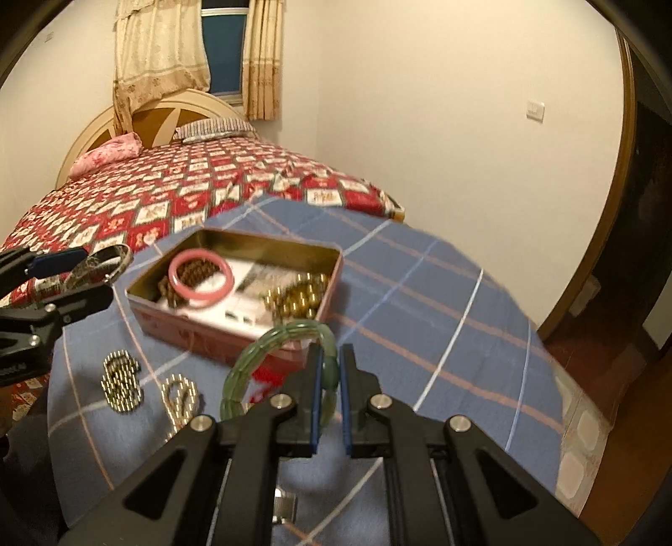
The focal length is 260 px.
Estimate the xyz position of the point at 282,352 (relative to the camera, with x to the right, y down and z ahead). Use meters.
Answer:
(-0.032, 0.047, 0.178)

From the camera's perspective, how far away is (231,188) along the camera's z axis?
53.3 centimetres

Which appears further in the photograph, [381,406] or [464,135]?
[464,135]

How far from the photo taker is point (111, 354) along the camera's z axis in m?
0.185

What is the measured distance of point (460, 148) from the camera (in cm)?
111.3

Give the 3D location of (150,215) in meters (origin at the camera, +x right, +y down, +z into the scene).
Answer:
(-0.380, -0.152, 0.439)

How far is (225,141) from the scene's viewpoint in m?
1.448

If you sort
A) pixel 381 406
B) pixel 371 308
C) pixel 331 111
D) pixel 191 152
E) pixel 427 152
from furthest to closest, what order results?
pixel 331 111 > pixel 427 152 > pixel 191 152 > pixel 371 308 > pixel 381 406

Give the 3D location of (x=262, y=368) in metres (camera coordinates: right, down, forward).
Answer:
(-0.050, 0.063, 0.187)

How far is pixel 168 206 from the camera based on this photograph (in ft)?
1.537

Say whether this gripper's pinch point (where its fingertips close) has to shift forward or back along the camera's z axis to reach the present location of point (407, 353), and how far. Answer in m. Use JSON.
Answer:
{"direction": "forward", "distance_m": 0.105}

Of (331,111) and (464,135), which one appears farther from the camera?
(331,111)

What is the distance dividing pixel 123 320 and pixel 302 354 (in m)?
0.220

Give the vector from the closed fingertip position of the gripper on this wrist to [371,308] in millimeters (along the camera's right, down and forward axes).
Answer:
(47, -12, 153)

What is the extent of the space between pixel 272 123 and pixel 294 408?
261.2cm

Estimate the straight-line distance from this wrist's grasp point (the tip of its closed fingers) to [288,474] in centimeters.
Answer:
9.8

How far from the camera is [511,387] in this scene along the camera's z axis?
7.46 inches

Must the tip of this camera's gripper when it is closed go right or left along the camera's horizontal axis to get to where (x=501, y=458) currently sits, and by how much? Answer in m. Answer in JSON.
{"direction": "right", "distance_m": 0.044}

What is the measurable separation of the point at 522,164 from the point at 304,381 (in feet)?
4.363

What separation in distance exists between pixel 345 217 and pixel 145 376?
1.266 feet

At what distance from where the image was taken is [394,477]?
45mm

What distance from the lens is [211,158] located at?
0.964 metres

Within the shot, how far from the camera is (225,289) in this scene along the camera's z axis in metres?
0.277

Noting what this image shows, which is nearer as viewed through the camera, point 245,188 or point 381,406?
point 381,406

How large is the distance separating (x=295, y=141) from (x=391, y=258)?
2.432 metres

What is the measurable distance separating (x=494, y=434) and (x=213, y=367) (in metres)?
0.252

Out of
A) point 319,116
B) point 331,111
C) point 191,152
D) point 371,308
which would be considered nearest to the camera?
point 371,308
